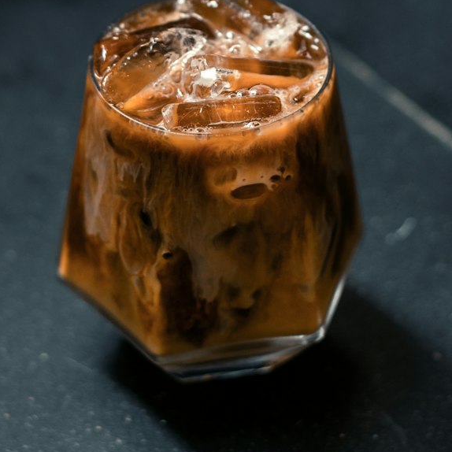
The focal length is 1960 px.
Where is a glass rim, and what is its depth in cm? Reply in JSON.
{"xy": [225, 127], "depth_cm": 55.1}
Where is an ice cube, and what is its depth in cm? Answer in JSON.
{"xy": [221, 113], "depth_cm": 55.4}
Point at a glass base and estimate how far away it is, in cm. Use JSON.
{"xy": [242, 353], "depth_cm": 58.5}
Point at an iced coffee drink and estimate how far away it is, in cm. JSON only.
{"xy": [213, 179], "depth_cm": 55.4}
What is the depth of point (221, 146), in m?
0.551
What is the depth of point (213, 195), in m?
0.556
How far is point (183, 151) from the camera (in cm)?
55.2
